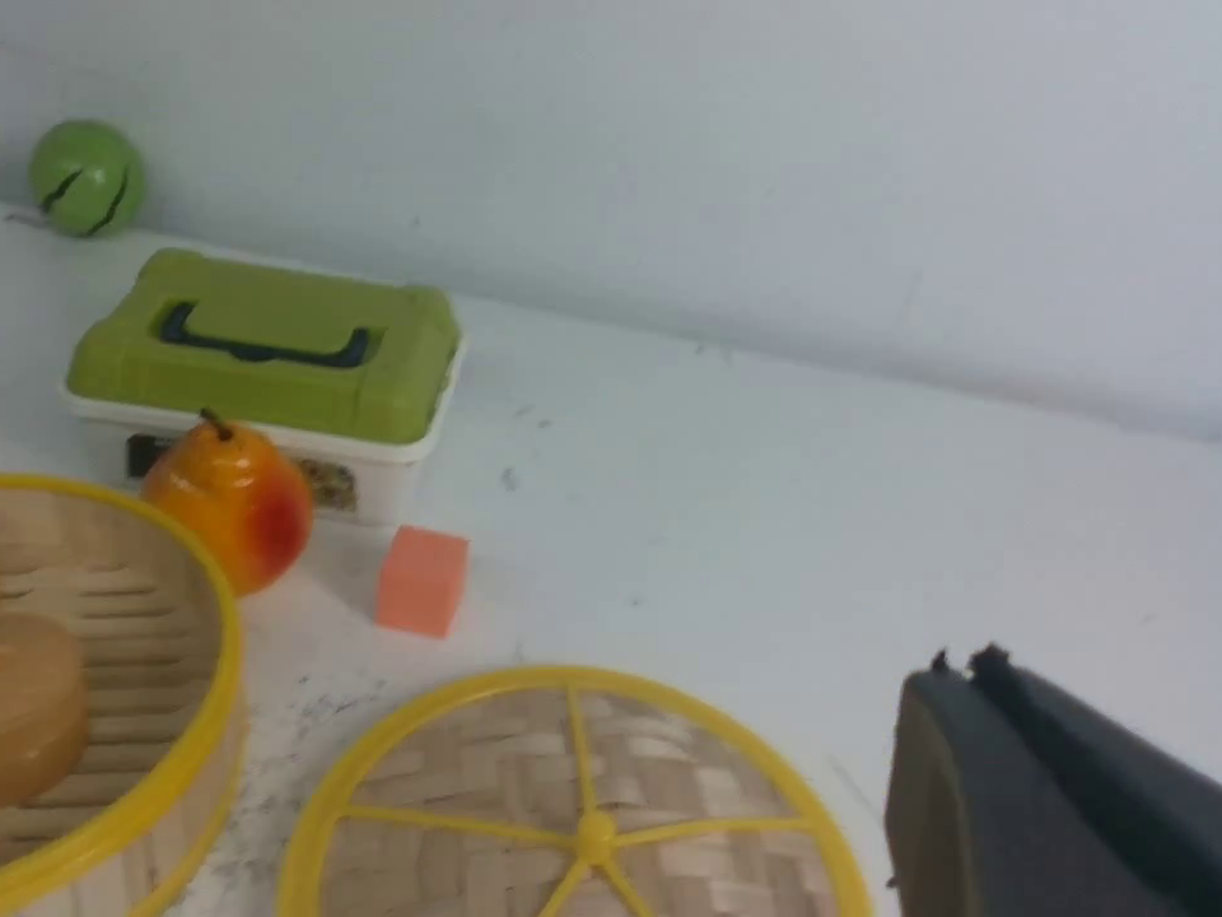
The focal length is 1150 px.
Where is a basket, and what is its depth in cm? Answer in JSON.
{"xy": [91, 851], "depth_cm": 38.1}
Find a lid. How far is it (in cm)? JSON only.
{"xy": [470, 819], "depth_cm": 44.4}
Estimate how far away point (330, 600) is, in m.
0.576
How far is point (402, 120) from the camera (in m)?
0.789
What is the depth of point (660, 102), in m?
0.750
